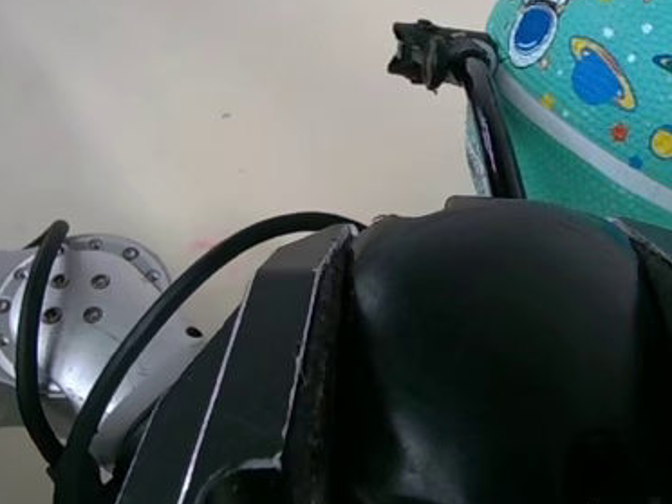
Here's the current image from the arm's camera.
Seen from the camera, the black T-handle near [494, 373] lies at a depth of 68 millimetres.
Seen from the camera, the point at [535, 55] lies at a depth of 191 millimetres.
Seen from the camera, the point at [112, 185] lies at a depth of 426 millimetres.
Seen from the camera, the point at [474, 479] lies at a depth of 65 millimetres.
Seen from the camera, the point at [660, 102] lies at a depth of 165 millimetres.
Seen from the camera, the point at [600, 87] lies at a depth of 175 millimetres.
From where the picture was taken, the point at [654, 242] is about 78 millimetres away.
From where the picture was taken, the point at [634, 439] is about 67 millimetres away.
